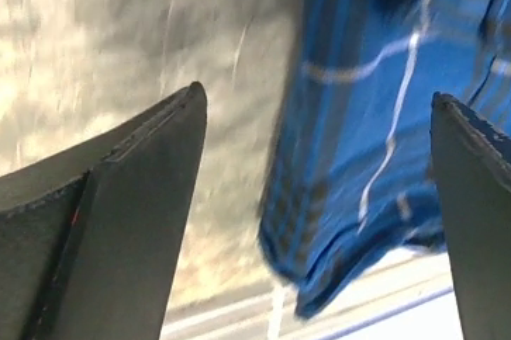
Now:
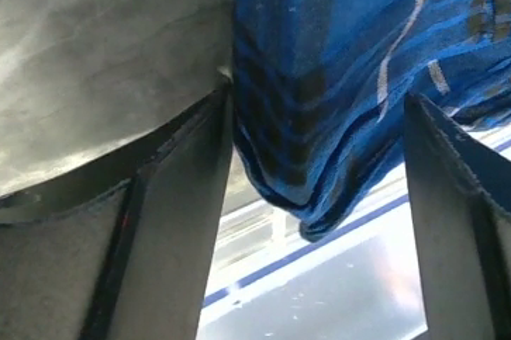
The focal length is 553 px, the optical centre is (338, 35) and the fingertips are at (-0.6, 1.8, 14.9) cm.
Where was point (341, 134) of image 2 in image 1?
[333, 235]
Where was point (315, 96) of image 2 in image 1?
[321, 199]
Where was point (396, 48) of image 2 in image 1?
[375, 180]
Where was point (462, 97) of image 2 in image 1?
[421, 223]
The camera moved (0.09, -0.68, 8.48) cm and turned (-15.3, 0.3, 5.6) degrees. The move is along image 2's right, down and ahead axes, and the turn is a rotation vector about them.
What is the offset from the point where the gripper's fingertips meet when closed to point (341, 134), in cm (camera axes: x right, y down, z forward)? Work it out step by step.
Match in image 1: (333, 235)
Lens distortion: small
Corrected for the turn = (333, 235) rotated by (15.3, -0.3, -5.6) degrees = (342, 79)
Disparity in y = 79 − 134 = -55 px
Pixels from centre = 79 − 35 = 44 px
Depth = (focal length × move down − pixels from centre × move ahead) / disparity = (553 × (-0.68) − 44 × 8.48) / (-55) = (-376.04 − 373.12) / (-55) = -749.16 / (-55) = 13.6 cm
Right of the camera = (x − centre x) × depth / focal length = (341 − 338) × 13.6 / 553 = 0.1 cm
Down from the camera = (y − centre y) × depth / focal length = (134 − 35) × 13.6 / 553 = 2.4 cm
From the fingertips = (right, down, depth) − fingertips = (0.1, 2.4, 13.6) − (-0.6, 1.8, 14.9) = (0.7, 0.6, -1.3) cm
Between the fingers? yes
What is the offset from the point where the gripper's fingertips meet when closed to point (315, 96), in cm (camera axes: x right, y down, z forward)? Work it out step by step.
Match in image 1: (321, 199)
Lens distortion: small
Corrected for the turn = (321, 199) rotated by (15.3, -0.3, -5.6) degrees = (327, 48)
Disparity in y = 48 − 96 = -48 px
Pixels from centre = 48 − 35 = 13 px
Depth = (focal length × move down − pixels from centre × move ahead) / disparity = (553 × (-0.68) − 13 × 8.48) / (-48) = (-376.04 − 110.24) / (-48) = -486.28 / (-48) = 10.1 cm
Right of the camera = (x − centre x) × depth / focal length = (315 − 338) × 10.1 / 553 = -0.4 cm
Down from the camera = (y − centre y) × depth / focal length = (96 − 35) × 10.1 / 553 = 1.1 cm
From the fingertips = (right, down, depth) − fingertips = (-0.4, 1.1, 10.1) − (-0.6, 1.8, 14.9) = (0.2, -0.7, -4.8) cm
Between the fingers? no
